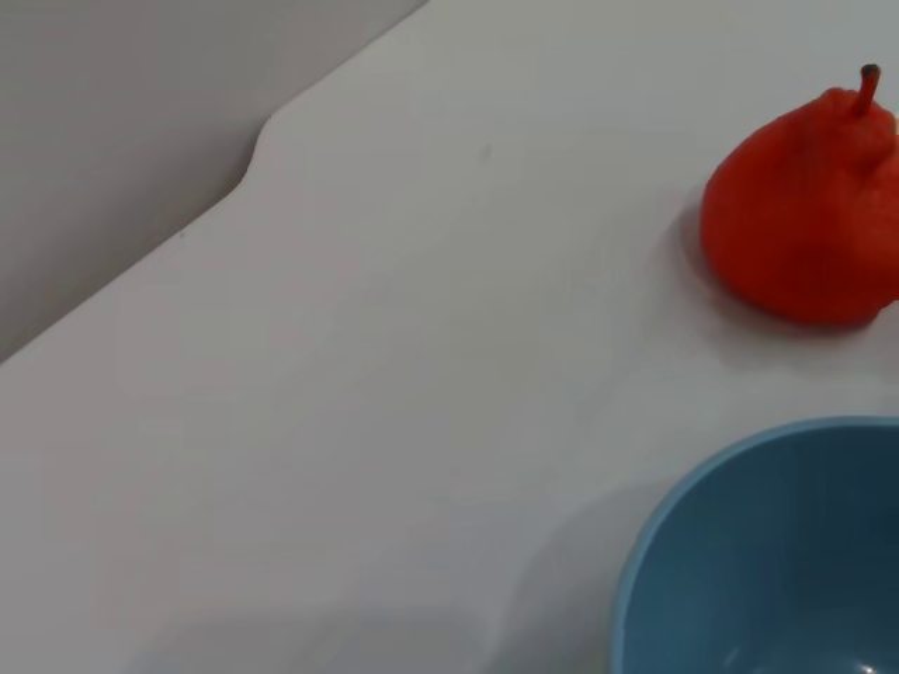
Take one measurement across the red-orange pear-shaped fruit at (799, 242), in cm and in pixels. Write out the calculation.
Real size ≈ 7.9 cm
Edges: (799, 108), (799, 322)
Size in pixels = 322 − 108 = 214 px
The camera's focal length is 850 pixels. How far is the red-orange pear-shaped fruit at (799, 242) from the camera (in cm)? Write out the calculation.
Distance = focal length × real size ÷ size in pixels = 850 × 7.9 ÷ 214 = 31.4 cm
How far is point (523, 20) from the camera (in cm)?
46.5
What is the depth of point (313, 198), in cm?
37.7
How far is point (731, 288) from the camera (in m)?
0.340
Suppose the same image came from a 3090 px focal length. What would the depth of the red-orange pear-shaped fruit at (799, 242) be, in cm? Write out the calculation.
Distance = focal length × real size ÷ size in pixels = 3090 × 7.9 ÷ 214 = 114.1 cm
